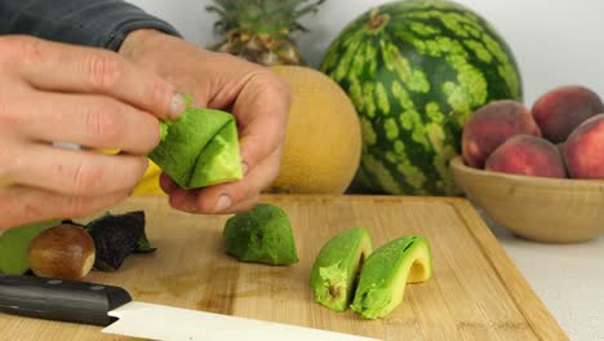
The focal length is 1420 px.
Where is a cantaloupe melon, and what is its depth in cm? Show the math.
Position in the image: (318, 136)
Edges: (315, 70), (320, 193)
Apparent size = sqrt((320 - 315)**2 + (193 - 70)**2) = 123 px
Real size ~ 12.8 cm
Distance = focal length * real size / apparent size = 1420 * 12.8 / 123 = 147.8 cm
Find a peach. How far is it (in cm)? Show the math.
Position in the image: (494, 129)
Edges: (462, 151), (527, 109)
Apparent size = sqrt((527 - 462)**2 + (151 - 109)**2) = 77 px
Real size ~ 7.9 cm
Distance = focal length * real size / apparent size = 1420 * 7.9 / 77 = 145.7 cm
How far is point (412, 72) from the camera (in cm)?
153.7
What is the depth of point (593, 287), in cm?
130.7
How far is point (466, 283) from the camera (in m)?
1.202
